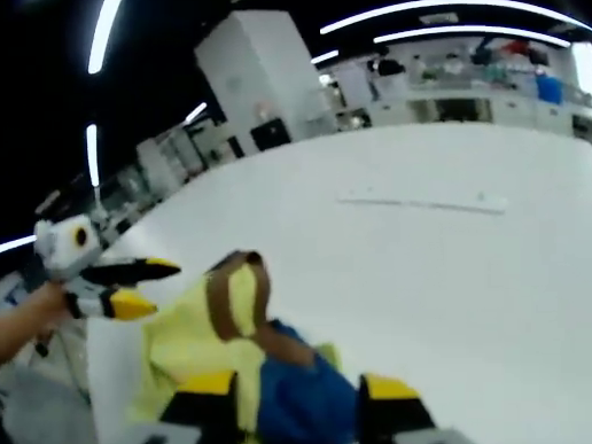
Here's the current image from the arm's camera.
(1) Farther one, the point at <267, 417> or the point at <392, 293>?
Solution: The point at <392, 293>.
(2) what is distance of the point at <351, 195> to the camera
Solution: 42.1 cm.
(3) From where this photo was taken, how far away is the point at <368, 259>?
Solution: 26.3 cm.
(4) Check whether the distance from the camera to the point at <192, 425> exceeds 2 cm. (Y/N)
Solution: Y.
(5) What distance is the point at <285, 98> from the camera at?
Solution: 259.5 cm.
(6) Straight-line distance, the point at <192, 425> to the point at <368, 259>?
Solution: 24.3 cm.
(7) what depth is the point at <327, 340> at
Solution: 19.6 cm.
